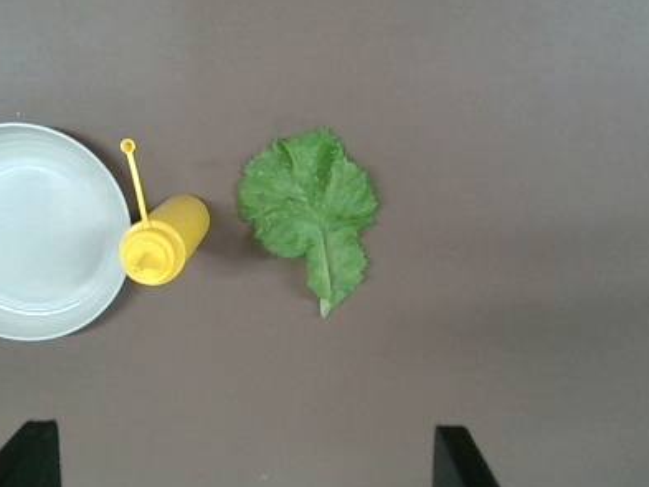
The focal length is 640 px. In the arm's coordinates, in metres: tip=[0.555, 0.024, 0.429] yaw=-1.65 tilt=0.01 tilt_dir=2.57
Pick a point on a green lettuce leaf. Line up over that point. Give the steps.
Green lettuce leaf: pixel (307, 200)
Where the gripper would land: (280, 216)
Offset right in the picture ≈ 0.024 m
Offset up in the picture ≈ 0.014 m
Picture right, in the arm's axes = (cos(yaw), sin(yaw)) = (cos(-1.65), sin(-1.65)) = (-0.079, -0.997)
Picture up, in the arm's axes = (-sin(yaw), cos(yaw)) = (0.997, -0.079)
Move = offset right × picture right + offset up × picture up = 0.024 × (-0.079, -0.997) + 0.014 × (0.997, -0.079) = (0.012, -0.025) m
New position = tip + move = (0.555, 0.024) + (0.012, -0.025) = (0.567, -0.001) m
Length of the move = √(0.012² + (-0.025)²) = 0.028 m
Lined up before the move (within 0.02 m)? 0.028 ≥ 0.02, so no
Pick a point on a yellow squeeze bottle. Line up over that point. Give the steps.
Yellow squeeze bottle: pixel (156, 246)
Where the gripper would land: (280, 216)
Offset right in the picture ≈ -0.083 m
Offset up in the picture ≈ -0.001 m
Picture right, in the arm's axes = (cos(yaw), sin(yaw)) = (cos(-1.65), sin(-1.65)) = (-0.079, -0.997)
Picture up, in the arm's axes = (-sin(yaw), cos(yaw)) = (0.997, -0.079)
Move = offset right × picture right + offset up × picture up = -0.083 × (-0.079, -0.997) + (-0.001) × (0.997, -0.079) = (0.006, 0.083) m
New position = tip + move = (0.555, 0.024) + (0.006, 0.083) = (0.561, 0.107) m
Length of the move = √(0.006² + 0.083²) = 0.083 m
Lined up before the move (within 0.02 m)? 0.083 ≥ 0.02, so no
